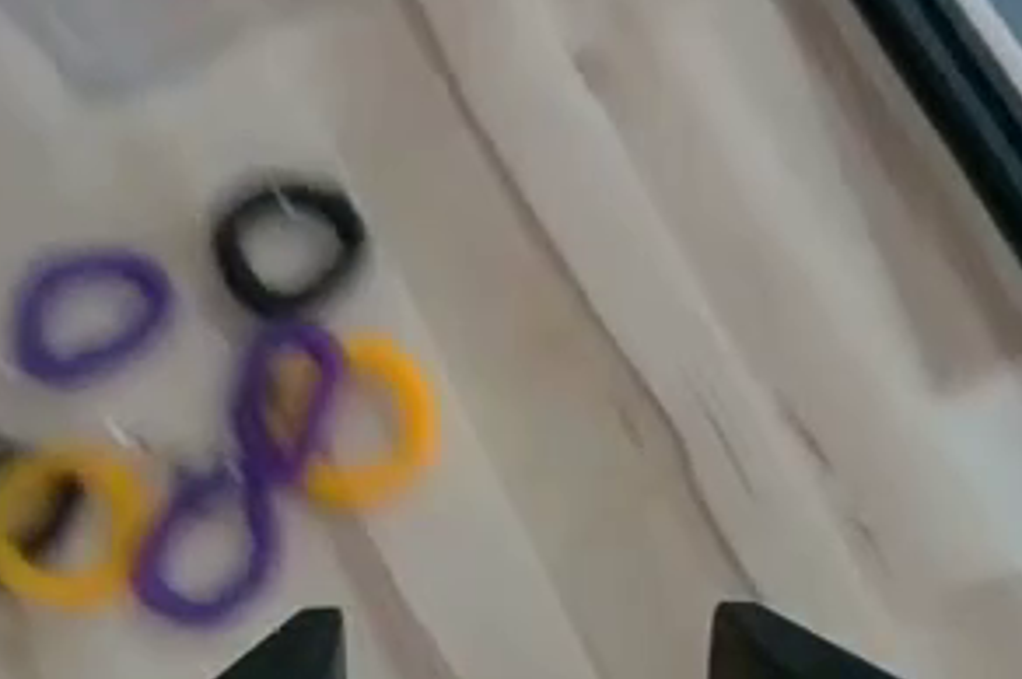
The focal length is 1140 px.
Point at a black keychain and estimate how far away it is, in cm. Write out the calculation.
Pixel: (281, 201)
Opposite edges: (225, 276), (356, 210)
Size in the image = √((356 - 225)² + (276 - 210)²) = 147 px
True size ≈ 4.9 cm
Distance = focal length × true size / size in the image = 1140 × 4.9 / 147 = 38.0 cm
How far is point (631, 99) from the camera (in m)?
0.39
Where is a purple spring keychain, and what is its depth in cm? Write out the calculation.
Pixel: (110, 267)
Opposite edges: (12, 318), (166, 318)
Size in the image = 166 - 12 = 154 px
True size ≈ 5.4 cm
Distance = focal length × true size / size in the image = 1140 × 5.4 / 154 = 40.0 cm
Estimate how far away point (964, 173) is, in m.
0.38
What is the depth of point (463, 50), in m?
0.40
